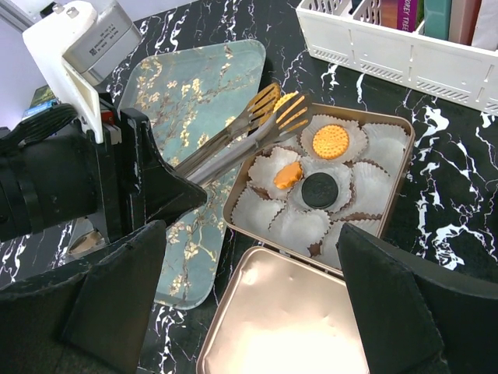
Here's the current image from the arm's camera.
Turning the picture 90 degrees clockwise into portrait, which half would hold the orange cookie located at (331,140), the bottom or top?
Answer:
Bottom
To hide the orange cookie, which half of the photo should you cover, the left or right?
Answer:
Right
